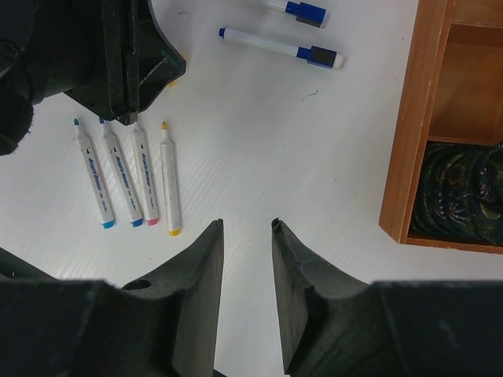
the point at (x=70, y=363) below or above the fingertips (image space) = Below
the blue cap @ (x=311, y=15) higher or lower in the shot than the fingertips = Higher
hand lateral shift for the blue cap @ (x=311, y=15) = Right: 5 cm
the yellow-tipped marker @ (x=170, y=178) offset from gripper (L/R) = Left: 8 cm
